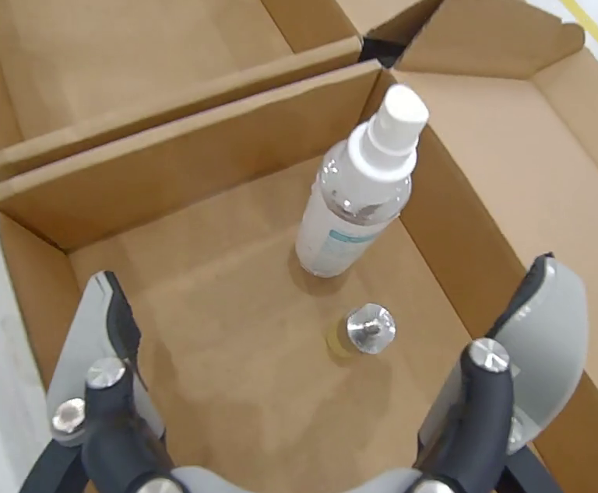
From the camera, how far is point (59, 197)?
18.2 cm.
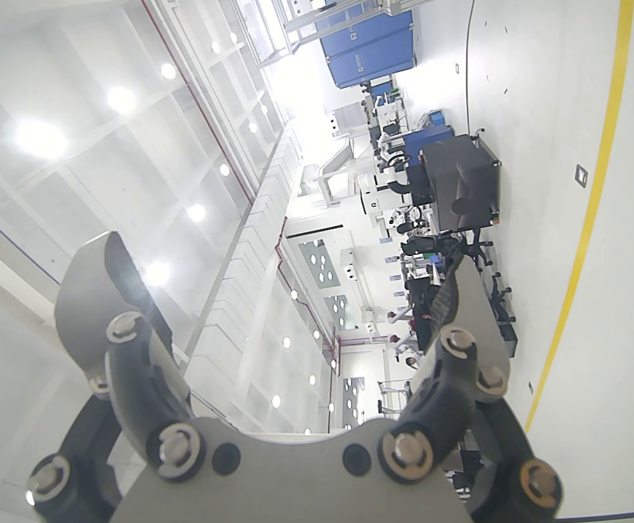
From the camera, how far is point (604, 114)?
126.5 cm.
